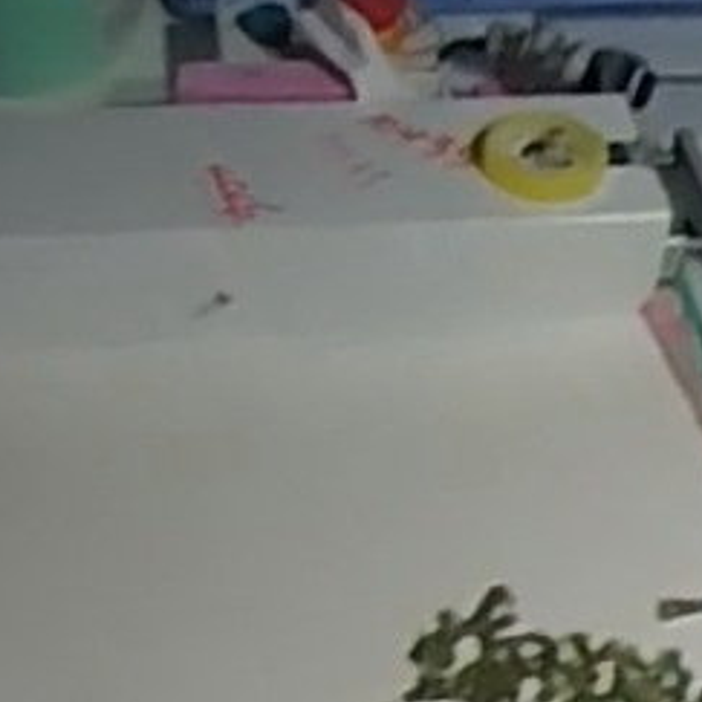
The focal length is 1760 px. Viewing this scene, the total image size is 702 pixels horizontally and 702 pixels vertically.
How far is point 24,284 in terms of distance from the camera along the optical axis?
1.864ft

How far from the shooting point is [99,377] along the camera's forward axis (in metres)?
0.575

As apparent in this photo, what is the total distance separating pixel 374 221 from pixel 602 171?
0.081 meters

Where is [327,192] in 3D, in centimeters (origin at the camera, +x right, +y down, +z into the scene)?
(-0.7, -5.2, 57.7)

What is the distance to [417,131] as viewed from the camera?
0.606 meters

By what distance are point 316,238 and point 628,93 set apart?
15.0 centimetres

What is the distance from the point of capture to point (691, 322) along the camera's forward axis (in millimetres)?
604

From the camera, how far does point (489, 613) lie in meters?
0.513

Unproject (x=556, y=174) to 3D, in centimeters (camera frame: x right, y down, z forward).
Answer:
(6.9, -5.9, 58.8)

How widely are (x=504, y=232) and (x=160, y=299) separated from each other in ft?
0.373

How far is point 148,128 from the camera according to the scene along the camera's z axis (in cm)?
60.0

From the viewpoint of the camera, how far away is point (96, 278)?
56.9cm

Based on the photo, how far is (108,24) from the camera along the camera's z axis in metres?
0.680

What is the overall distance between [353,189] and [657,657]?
18.3 centimetres

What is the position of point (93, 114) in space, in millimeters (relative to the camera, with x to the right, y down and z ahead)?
(-87, -81, 603)

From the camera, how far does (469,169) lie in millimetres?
592
